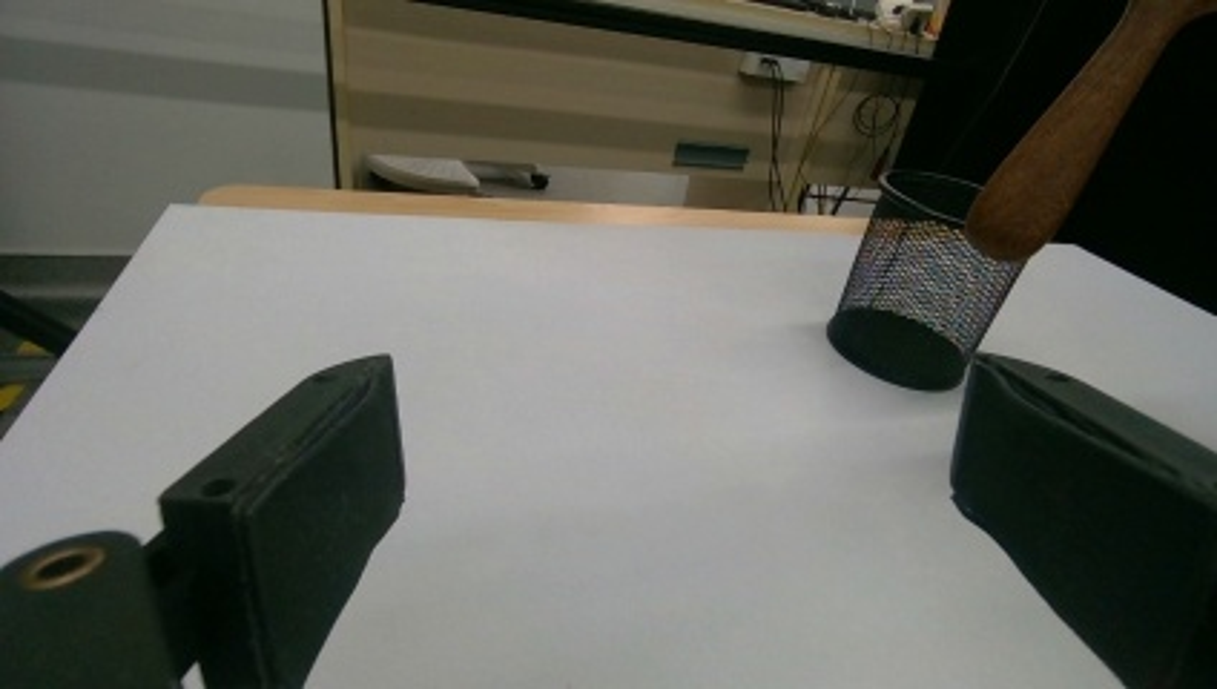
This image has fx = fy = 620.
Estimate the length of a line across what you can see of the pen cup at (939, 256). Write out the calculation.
Real size ≈ 12.5 cm
Endpoints: (895, 383), (965, 183)
Size in pixels = √((965 - 895)² + (383 - 183)²) = 212 px
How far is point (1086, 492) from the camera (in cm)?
7.1
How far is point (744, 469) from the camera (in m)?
0.267
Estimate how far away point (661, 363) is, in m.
0.325
